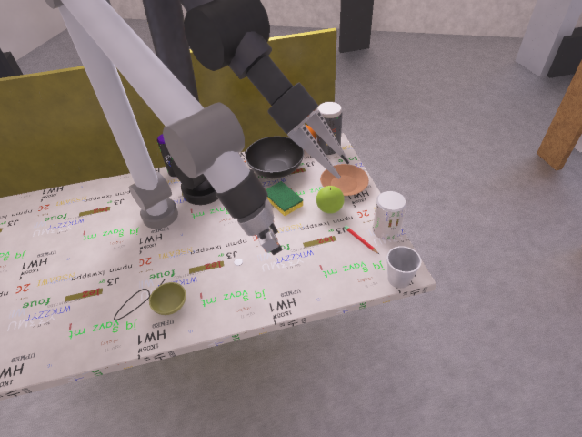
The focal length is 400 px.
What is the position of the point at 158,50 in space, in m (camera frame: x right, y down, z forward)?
(-0.281, -0.356, 0.851)

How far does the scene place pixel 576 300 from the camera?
5.839 feet

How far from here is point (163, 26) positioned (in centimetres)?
80.8

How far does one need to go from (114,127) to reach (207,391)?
112.1 cm

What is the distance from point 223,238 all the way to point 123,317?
1.014ft

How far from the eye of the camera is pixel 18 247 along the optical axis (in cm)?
108.6

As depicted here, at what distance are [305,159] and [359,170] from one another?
0.186 m

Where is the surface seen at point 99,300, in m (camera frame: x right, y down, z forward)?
(-0.455, 0.196, 0.953)

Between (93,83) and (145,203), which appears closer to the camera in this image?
(93,83)

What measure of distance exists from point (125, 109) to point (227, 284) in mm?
459

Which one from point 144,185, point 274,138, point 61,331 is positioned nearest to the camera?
point 61,331

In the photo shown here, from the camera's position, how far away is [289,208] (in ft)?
3.650

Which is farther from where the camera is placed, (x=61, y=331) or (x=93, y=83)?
(x=61, y=331)

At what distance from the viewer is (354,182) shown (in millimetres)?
1197

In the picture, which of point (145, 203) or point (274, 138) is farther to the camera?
point (274, 138)

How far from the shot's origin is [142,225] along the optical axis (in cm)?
112.1

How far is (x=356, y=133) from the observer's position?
2749 millimetres

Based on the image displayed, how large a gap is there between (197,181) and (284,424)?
971mm

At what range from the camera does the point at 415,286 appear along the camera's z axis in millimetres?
939

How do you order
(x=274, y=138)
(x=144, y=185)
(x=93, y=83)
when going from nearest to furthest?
1. (x=93, y=83)
2. (x=144, y=185)
3. (x=274, y=138)

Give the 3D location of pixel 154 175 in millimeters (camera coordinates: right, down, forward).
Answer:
(-349, -110, 1023)

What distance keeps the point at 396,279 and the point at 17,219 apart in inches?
42.04

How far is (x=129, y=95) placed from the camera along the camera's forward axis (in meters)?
1.249
